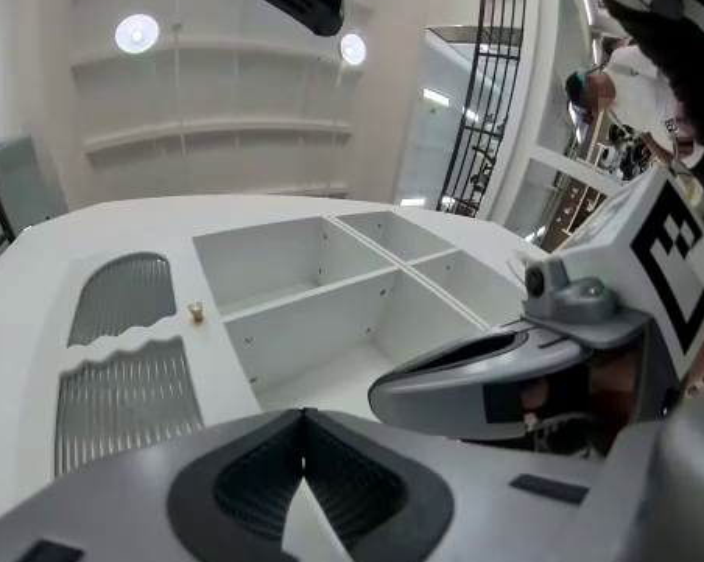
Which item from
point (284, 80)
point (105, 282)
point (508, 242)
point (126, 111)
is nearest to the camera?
point (105, 282)

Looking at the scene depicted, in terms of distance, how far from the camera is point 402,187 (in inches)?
220.98

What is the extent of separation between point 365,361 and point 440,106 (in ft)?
21.167

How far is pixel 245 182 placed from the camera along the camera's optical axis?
13.612 ft

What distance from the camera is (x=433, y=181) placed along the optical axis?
6189 millimetres

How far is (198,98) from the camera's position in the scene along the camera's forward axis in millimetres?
2812

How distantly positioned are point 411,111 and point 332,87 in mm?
1697

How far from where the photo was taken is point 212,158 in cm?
350.3

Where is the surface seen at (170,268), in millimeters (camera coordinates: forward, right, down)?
(354, -334, -28)

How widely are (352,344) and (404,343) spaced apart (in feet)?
0.422

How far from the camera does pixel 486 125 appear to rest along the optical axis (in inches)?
155.59

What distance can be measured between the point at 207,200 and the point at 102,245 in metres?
0.810

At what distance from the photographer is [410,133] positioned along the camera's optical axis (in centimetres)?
474.8

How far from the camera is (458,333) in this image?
456 mm

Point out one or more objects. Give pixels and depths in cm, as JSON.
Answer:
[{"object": "door", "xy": [125, 397], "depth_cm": 16.5}]

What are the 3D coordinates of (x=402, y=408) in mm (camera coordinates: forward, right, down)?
(118, 29, 67)

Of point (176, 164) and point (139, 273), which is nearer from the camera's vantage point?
point (139, 273)

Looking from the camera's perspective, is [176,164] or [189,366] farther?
[176,164]
